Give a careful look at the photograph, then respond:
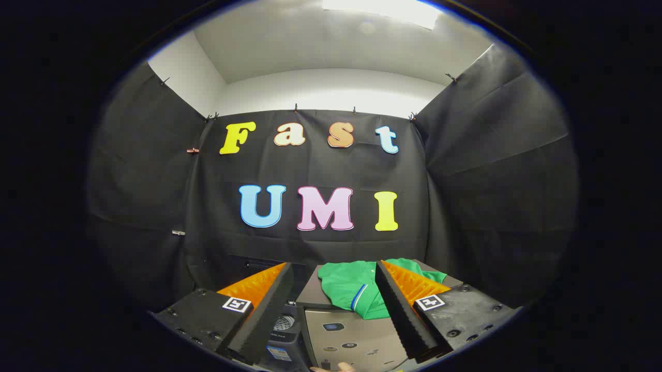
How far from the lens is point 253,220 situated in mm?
950

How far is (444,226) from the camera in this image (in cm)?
91.2

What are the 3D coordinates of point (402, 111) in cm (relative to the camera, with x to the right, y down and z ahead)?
(61.6, -87.1, 131.0)

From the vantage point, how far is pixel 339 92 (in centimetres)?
132.2

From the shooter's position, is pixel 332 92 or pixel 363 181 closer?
pixel 363 181

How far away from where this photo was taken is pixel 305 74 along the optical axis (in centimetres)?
138.5

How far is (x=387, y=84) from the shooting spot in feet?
4.612

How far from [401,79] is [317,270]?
2.263 meters

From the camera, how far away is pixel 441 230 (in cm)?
91.5

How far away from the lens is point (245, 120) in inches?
43.71

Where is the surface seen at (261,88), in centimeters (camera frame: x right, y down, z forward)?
(-76.6, -125.1, 131.1)

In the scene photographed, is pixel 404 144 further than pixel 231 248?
Yes

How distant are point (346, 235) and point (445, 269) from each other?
0.707 metres

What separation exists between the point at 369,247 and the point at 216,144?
1.401 metres

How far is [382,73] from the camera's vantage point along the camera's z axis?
146.3cm

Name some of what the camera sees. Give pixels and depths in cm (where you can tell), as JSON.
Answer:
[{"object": "washing machine", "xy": [356, 338]}, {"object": "green garment", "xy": [351, 289], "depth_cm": 31.4}, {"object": "ceiling light", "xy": [382, 11]}]

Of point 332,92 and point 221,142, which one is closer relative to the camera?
point 221,142

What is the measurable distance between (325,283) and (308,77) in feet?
6.466
